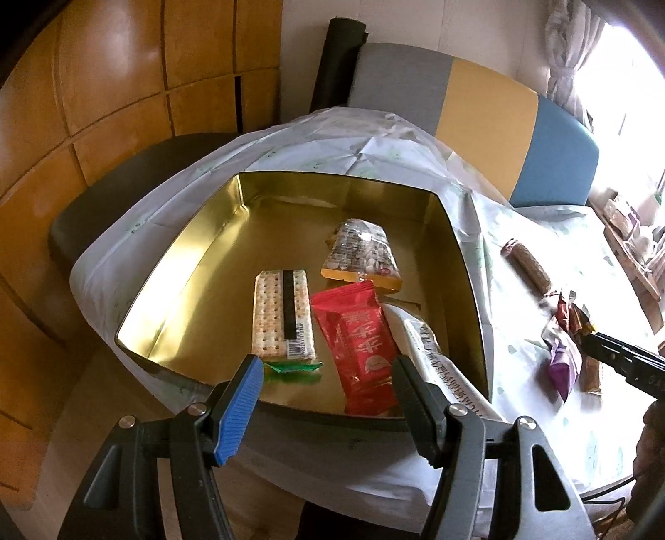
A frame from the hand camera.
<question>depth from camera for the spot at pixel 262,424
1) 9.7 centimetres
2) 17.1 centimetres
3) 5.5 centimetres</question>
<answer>2)</answer>
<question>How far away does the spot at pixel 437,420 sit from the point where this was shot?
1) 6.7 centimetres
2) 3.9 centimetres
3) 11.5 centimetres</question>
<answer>1)</answer>
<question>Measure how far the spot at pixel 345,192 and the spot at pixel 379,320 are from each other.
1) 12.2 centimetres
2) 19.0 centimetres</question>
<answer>2)</answer>
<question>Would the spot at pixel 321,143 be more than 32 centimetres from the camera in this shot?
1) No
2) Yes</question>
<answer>2)</answer>
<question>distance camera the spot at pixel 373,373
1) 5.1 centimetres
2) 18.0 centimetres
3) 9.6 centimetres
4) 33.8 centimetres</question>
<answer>2)</answer>
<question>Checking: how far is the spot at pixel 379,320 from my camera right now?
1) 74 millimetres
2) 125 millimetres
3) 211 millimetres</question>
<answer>3)</answer>
